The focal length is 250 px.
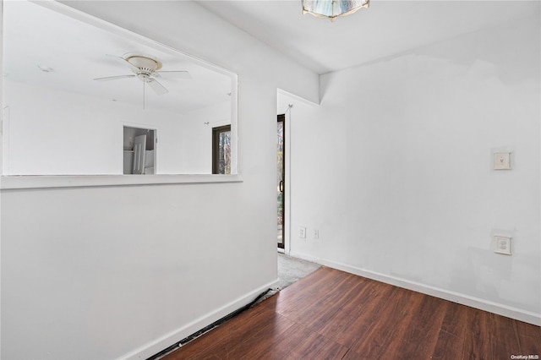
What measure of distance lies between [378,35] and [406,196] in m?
1.52

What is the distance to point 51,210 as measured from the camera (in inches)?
48.8

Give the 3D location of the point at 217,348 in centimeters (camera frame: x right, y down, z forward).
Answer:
(-34, 110, 166)

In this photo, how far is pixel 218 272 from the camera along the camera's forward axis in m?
1.98

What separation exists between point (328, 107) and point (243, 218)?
1753 millimetres

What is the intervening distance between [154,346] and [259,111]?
6.24ft

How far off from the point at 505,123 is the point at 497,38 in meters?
0.70

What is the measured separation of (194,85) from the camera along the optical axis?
1.97m

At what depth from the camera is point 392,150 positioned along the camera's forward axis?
8.55 feet

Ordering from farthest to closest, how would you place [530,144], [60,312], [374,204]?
[374,204], [530,144], [60,312]

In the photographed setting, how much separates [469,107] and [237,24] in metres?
2.08

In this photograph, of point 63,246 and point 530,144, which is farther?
point 530,144

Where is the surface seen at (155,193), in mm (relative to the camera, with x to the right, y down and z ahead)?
(-735, 89, 1620)

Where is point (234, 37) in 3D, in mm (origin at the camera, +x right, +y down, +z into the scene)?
(-293, -1161, 2072)

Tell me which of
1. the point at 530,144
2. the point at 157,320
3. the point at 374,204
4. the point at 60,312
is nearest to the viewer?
the point at 60,312

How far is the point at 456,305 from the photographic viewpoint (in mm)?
2203

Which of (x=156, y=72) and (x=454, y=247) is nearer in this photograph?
(x=156, y=72)

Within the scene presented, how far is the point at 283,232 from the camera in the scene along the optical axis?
142 inches

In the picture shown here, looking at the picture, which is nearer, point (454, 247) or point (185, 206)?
point (185, 206)

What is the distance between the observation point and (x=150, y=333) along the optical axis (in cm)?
160

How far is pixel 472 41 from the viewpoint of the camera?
7.11 ft

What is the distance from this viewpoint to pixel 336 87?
3002 mm

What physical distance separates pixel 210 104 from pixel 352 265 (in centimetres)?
230
